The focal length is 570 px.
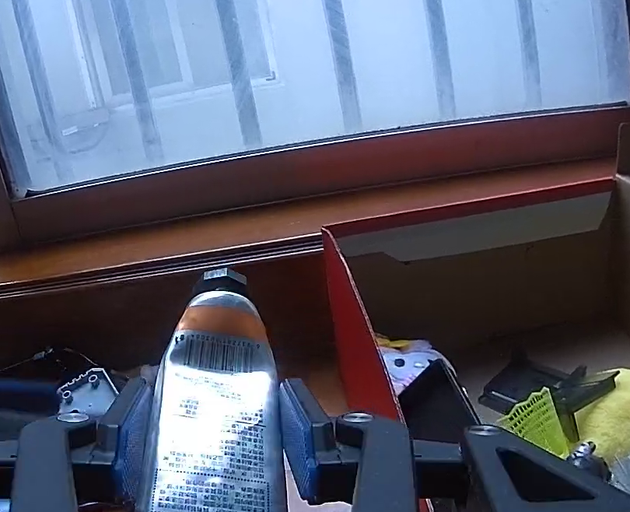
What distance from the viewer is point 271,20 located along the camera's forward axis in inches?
23.92

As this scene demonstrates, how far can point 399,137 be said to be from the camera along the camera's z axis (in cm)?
52.3

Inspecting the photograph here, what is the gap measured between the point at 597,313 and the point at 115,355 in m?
0.412

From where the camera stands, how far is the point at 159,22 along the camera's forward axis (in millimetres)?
587

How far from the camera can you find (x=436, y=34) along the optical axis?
62.7 cm

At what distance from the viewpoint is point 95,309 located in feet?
1.474

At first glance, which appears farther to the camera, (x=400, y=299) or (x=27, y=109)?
(x=27, y=109)

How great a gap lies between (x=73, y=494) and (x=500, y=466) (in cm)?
6.1

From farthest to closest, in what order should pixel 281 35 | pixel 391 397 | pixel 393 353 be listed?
pixel 281 35 > pixel 393 353 > pixel 391 397

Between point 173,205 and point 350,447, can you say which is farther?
point 173,205

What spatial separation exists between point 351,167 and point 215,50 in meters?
0.222

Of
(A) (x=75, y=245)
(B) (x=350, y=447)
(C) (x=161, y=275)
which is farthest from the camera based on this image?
(A) (x=75, y=245)

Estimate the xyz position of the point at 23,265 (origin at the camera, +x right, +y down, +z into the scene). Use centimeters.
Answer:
(-26.3, 0.9, 48.2)

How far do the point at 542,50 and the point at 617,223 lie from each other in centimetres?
31.7

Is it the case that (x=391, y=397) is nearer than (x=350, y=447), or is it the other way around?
(x=350, y=447)

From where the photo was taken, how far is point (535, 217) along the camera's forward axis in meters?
0.411

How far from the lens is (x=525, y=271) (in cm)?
42.8

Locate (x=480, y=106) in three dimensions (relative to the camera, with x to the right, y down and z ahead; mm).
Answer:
(202, -175, 663)

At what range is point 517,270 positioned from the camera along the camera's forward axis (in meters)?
0.426

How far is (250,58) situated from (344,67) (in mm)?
107

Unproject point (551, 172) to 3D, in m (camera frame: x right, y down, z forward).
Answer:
(0.225, -0.077, 0.515)

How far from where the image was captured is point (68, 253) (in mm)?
493

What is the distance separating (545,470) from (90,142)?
0.601m
